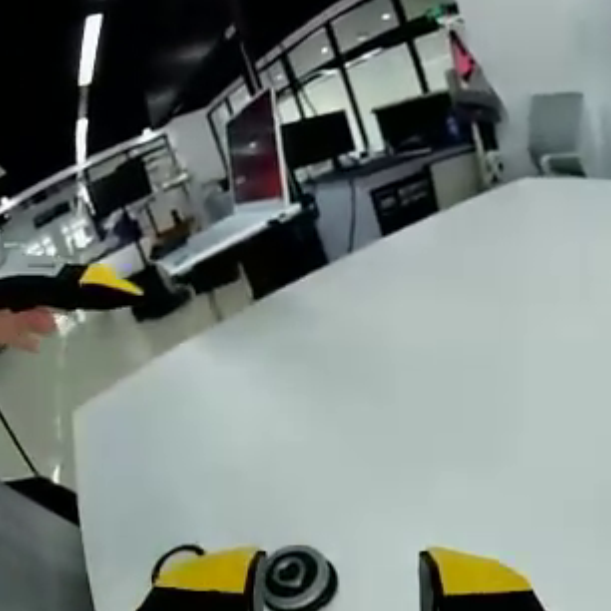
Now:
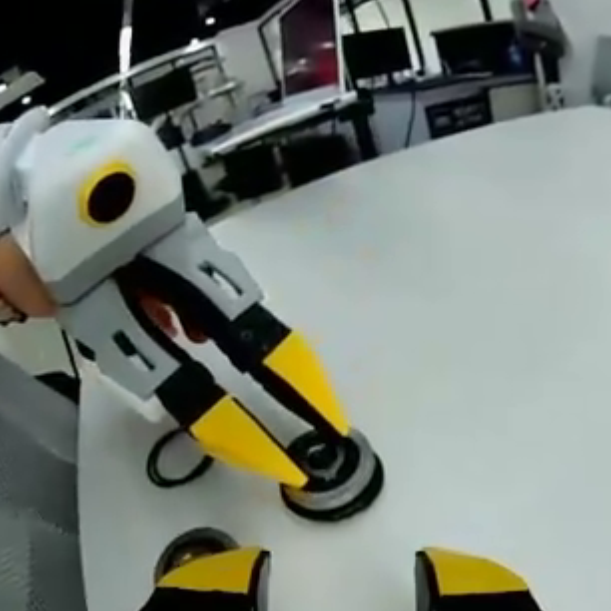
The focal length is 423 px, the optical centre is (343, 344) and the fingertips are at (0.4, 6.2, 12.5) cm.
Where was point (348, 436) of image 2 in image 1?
[308, 552]
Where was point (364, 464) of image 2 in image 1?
[321, 573]
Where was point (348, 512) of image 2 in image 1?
[314, 607]
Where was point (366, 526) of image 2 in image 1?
out of view
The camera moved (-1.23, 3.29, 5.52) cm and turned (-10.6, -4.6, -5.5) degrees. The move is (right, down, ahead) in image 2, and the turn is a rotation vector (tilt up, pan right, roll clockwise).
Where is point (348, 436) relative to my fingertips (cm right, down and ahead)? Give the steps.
Same point in image 1: (308, 552)
Lens distortion: too large to triangulate
Estimated depth ≈ 17.5 cm
Right of the camera = (x - centre x) × depth / focal length = (348 - 343) × 17.5 / 423 = 0.2 cm
Down from the camera = (y - centre y) × depth / focal length = (436 - 344) × 17.5 / 423 = 3.8 cm
Offset = (right, down, depth) - fingertips = (0.2, 3.8, 17.5) - (0.4, 6.2, 12.5) = (-0.2, -2.4, 5.0) cm
Between the fingers? no
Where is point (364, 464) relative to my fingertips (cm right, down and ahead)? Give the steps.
Same point in image 1: (321, 573)
Lens distortion: too large to triangulate
Estimated depth ≈ 16.4 cm
Right of the camera = (x - centre x) × depth / focal length = (364 - 343) × 16.4 / 423 = 0.8 cm
Down from the camera = (y - centre y) × depth / focal length = (464 - 344) × 16.4 / 423 = 4.7 cm
Offset = (right, down, depth) - fingertips = (0.8, 4.7, 16.4) - (0.4, 6.2, 12.5) = (0.4, -1.5, 3.9) cm
Between the fingers? no
